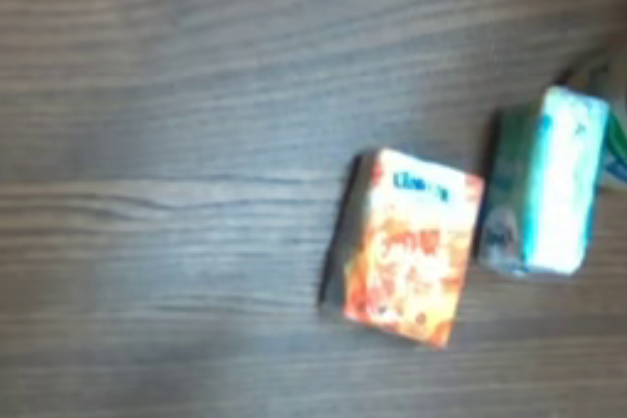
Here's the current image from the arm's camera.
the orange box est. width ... 0.055 m
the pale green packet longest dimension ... 0.076 m
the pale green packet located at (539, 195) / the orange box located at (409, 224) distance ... 0.054 m
